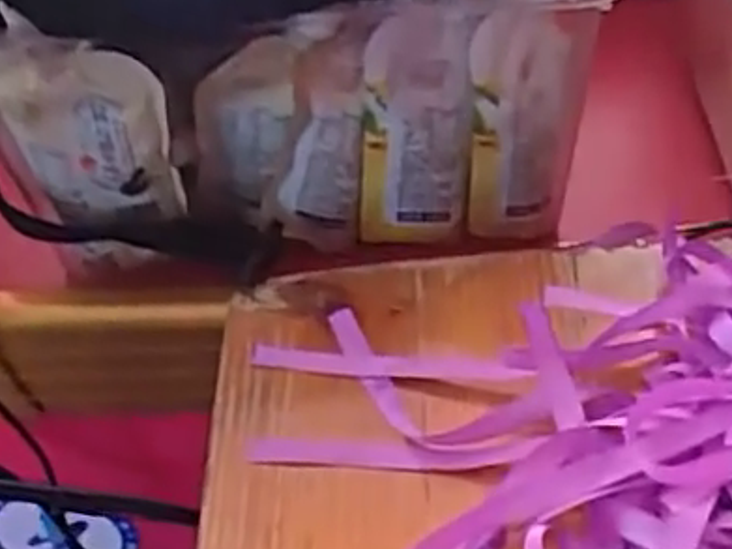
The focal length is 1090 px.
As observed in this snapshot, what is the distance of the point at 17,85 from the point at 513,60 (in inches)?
8.41

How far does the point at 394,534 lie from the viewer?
1.188 feet

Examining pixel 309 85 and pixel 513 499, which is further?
pixel 309 85

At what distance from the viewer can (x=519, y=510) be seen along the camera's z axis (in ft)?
1.13

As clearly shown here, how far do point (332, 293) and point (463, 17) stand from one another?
0.419ft

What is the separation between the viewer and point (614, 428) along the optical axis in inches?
13.45

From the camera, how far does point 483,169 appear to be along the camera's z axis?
0.51m

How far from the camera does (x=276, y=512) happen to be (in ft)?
1.25

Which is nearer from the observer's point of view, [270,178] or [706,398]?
[706,398]

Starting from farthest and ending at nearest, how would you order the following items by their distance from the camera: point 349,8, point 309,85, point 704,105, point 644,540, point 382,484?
point 704,105 → point 309,85 → point 349,8 → point 382,484 → point 644,540

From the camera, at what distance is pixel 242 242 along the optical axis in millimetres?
528

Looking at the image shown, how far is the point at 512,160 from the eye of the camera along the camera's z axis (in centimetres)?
51.0

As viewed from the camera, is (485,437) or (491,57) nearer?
(485,437)

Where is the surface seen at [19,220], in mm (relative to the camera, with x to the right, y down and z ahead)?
(-160, -25, 518)

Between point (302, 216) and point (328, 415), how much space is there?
0.494 feet

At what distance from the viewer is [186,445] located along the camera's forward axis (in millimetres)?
544

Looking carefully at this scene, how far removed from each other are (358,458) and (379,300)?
0.08 meters

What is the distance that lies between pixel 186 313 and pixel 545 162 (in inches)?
7.13

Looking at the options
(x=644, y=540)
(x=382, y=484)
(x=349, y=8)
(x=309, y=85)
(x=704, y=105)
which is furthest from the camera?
(x=704, y=105)

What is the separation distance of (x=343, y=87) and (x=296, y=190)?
0.223 feet

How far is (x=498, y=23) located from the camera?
0.45m

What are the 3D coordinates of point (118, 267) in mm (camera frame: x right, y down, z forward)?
(-120, -4, 541)

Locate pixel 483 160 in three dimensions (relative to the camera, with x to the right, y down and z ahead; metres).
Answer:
(0.055, -0.053, 0.509)
